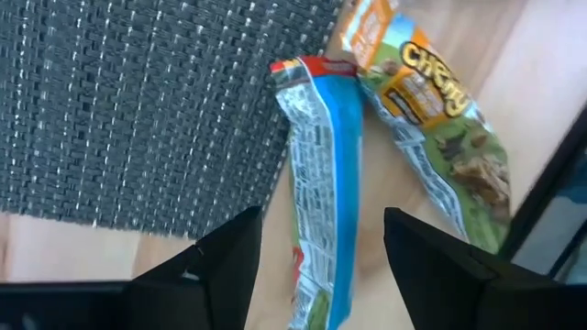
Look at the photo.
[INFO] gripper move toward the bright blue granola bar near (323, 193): 0 cm to the left, 1 cm up, 0 cm forward
